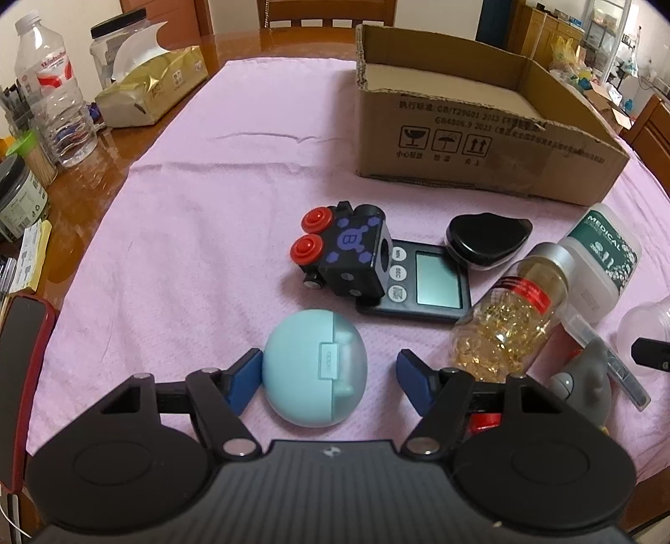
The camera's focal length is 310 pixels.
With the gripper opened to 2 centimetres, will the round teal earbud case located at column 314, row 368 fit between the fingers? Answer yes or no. No
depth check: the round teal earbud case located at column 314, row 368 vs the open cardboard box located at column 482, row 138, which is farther The open cardboard box
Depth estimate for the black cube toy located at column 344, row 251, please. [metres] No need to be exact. 0.15 metres
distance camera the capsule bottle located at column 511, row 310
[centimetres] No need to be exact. 13 centimetres
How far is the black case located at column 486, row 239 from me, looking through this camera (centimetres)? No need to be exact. 18 centimetres
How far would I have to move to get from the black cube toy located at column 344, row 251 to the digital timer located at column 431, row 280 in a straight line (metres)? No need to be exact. 0.06 metres
